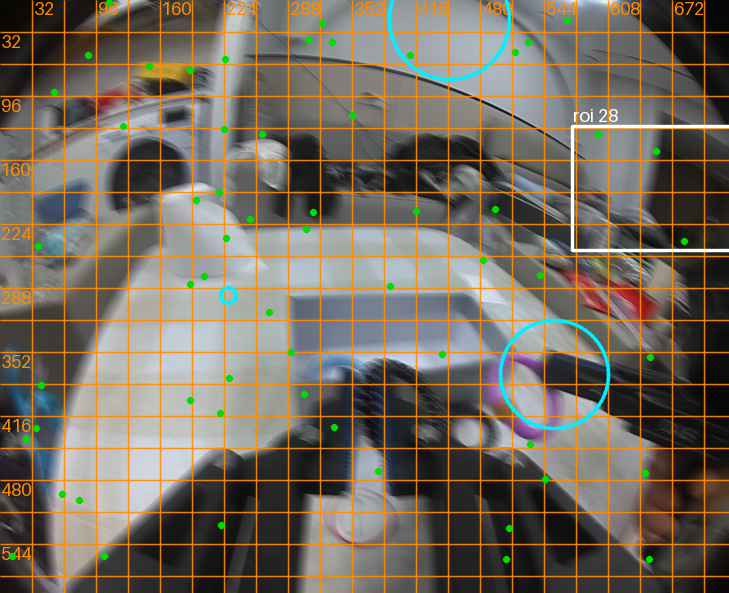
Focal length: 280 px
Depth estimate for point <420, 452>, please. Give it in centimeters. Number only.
7.3

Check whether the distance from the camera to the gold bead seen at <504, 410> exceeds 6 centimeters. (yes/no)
Yes.

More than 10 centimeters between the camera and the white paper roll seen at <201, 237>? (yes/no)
Yes.

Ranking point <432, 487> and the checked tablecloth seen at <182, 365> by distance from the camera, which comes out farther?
checked tablecloth seen at <182, 365>

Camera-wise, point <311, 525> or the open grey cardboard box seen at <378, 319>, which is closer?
point <311, 525>

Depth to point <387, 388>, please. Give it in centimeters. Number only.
10.6

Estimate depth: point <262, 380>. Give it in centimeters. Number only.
23.6

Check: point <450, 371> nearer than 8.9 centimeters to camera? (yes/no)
No.

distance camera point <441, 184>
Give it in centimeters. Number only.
136.9

